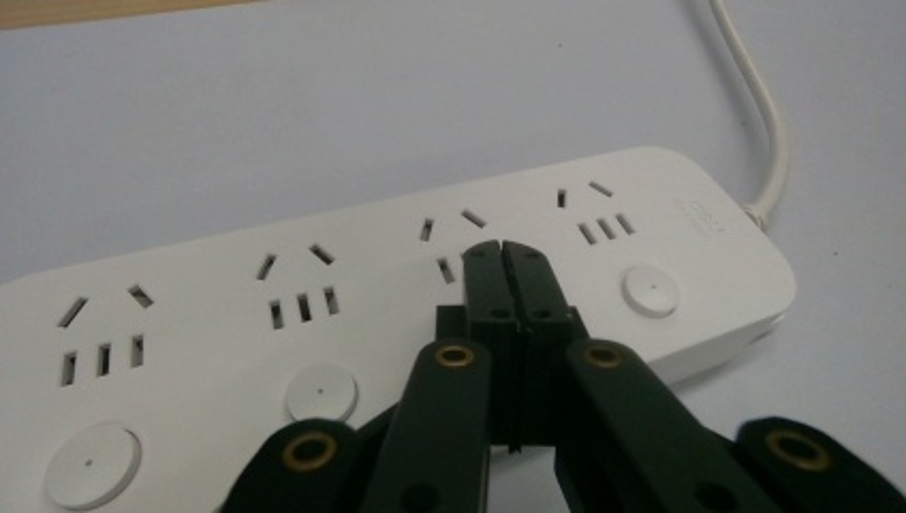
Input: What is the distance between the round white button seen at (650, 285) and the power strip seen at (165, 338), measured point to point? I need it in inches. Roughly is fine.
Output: 5 inches
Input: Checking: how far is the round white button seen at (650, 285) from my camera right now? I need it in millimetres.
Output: 120 millimetres
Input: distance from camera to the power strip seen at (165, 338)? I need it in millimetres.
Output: 102 millimetres
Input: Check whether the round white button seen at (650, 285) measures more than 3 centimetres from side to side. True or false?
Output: false
